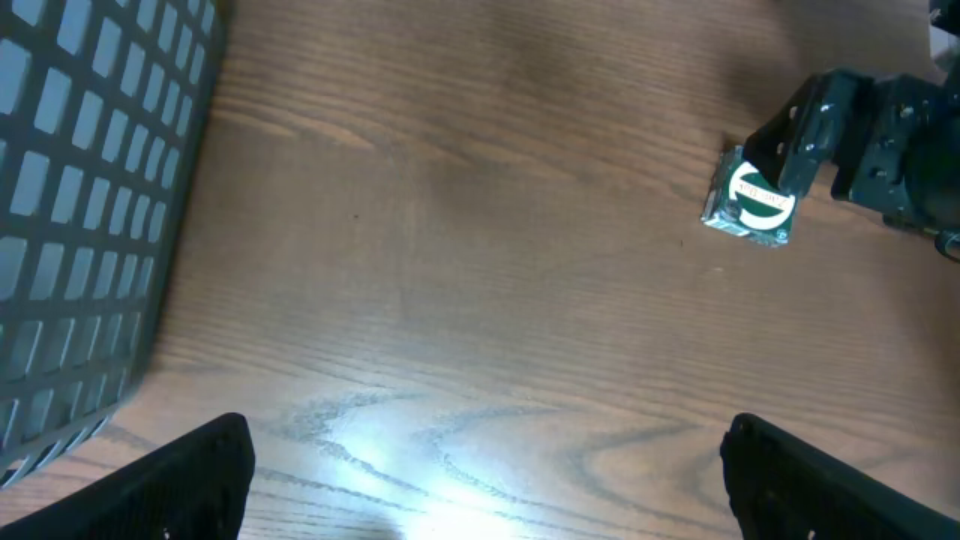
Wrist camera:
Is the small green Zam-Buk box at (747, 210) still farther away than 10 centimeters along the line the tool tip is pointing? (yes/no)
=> yes
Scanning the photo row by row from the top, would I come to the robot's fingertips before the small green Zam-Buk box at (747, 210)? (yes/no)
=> no
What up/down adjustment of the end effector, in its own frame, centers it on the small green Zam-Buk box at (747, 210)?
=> down: 5.3 centimeters
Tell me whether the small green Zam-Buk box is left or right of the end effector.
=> right
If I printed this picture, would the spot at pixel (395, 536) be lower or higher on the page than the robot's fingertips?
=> lower
